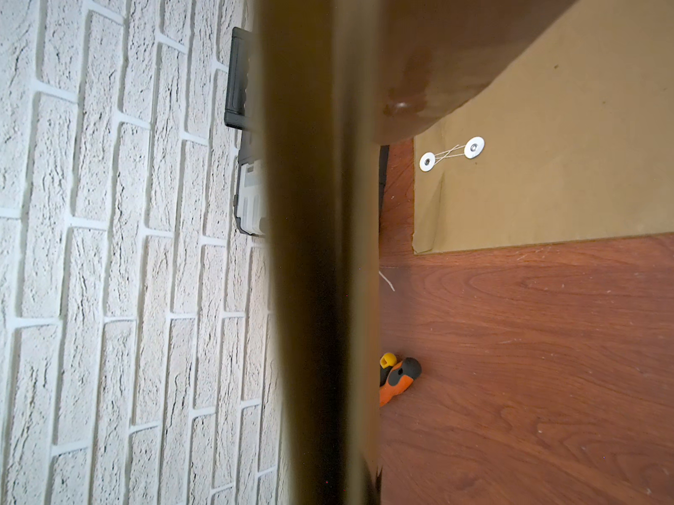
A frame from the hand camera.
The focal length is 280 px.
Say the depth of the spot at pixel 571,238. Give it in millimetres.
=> 272
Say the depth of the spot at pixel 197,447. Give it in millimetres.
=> 506
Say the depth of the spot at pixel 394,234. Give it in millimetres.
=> 441
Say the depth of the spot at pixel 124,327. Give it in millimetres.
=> 448
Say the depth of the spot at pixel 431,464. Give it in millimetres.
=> 366
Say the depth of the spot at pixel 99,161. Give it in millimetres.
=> 437
